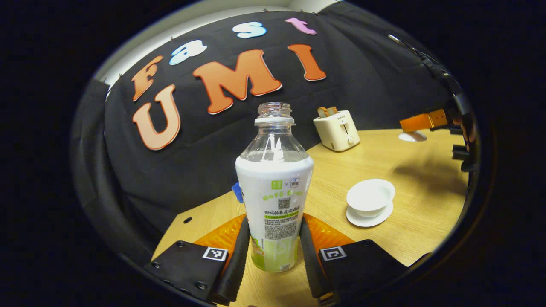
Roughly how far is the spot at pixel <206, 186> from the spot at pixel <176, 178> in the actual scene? 15.8 centimetres
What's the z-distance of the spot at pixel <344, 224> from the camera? 17.7 centimetres
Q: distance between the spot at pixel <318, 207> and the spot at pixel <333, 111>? 39.9 centimetres
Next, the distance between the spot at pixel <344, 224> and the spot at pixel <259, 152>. 20.7 centimetres
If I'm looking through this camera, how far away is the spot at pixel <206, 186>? 56.1 centimetres
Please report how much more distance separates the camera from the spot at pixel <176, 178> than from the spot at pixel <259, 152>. 42.9 centimetres
